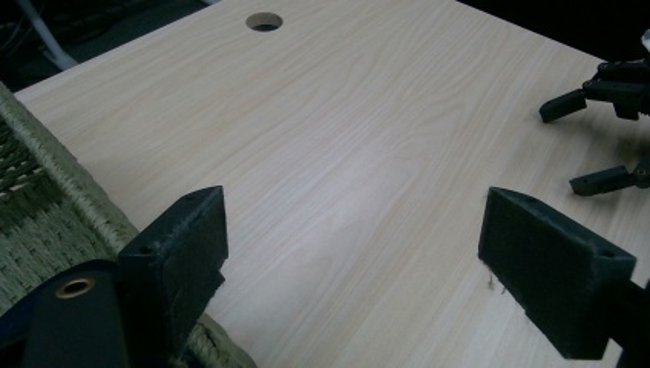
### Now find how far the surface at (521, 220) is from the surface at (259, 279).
The segment joining the surface at (259, 279) and the surface at (521, 220) has a length of 8.0 in.

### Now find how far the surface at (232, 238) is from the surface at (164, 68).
The segment joining the surface at (164, 68) and the surface at (232, 238) has a length of 9.5 in.

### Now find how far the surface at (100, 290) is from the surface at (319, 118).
The segment joining the surface at (319, 118) and the surface at (100, 290) has a length of 12.0 in.

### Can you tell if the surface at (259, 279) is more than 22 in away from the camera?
No.

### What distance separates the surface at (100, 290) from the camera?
In this image, the depth of the surface at (100, 290) is roughly 2.3 in.

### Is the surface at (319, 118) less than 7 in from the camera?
No.

